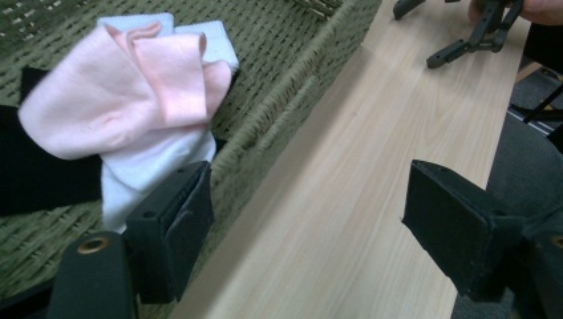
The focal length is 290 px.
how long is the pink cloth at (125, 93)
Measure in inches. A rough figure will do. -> roughly 5 in
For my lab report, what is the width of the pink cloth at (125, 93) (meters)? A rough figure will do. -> roughly 0.08 m
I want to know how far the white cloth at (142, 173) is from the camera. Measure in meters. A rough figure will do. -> roughly 0.18 m
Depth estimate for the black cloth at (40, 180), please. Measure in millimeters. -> roughly 203 mm
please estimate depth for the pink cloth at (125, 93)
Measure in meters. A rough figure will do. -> roughly 0.19 m
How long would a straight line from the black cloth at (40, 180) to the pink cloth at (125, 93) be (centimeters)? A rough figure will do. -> roughly 9 cm
